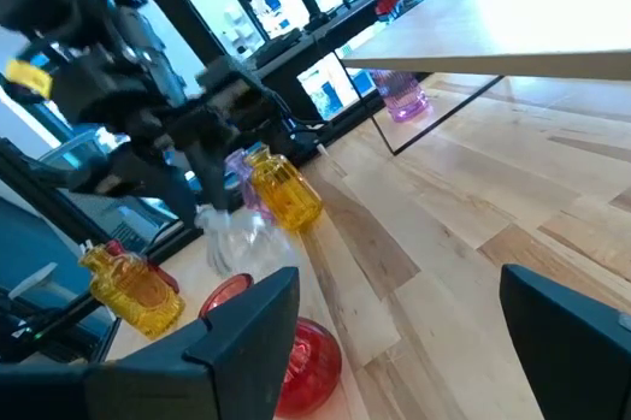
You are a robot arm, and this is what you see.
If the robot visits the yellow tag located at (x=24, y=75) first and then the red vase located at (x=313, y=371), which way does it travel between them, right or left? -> right
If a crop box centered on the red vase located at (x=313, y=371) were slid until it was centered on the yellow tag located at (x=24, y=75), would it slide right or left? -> left
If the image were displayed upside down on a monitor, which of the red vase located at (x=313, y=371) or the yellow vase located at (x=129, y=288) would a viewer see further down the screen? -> the yellow vase
